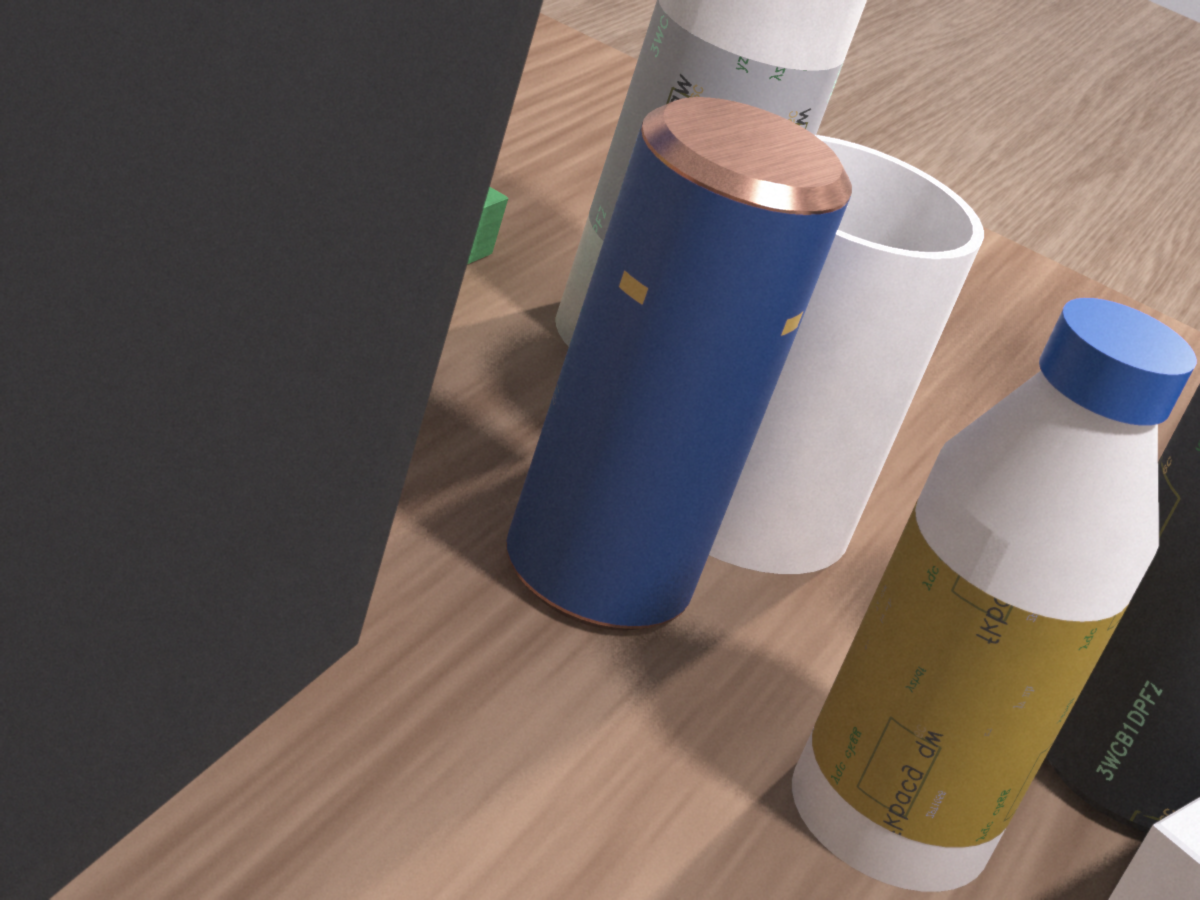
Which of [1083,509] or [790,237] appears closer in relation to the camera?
[1083,509]

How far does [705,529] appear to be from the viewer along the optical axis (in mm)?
509

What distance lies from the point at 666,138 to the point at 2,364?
27.6cm

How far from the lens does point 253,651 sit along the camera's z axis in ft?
0.997

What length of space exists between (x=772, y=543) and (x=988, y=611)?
0.136 meters

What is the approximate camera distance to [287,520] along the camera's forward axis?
0.955 ft

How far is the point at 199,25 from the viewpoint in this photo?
206mm

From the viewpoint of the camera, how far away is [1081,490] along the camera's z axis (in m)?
0.417

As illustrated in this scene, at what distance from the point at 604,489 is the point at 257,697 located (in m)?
0.190

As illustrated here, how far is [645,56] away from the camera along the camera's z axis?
0.600 metres

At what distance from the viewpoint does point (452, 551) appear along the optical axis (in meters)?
0.530

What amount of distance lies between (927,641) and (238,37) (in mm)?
267

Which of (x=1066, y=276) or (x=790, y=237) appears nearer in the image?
(x=790, y=237)

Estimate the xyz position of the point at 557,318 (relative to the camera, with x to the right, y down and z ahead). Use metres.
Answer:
(-0.014, -0.044, 0.653)

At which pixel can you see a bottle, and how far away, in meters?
[995, 606], 0.428 meters

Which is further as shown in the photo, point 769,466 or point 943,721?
point 769,466

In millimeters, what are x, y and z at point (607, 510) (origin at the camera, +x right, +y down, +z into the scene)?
(2, 15, 497)

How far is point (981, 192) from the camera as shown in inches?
133.41
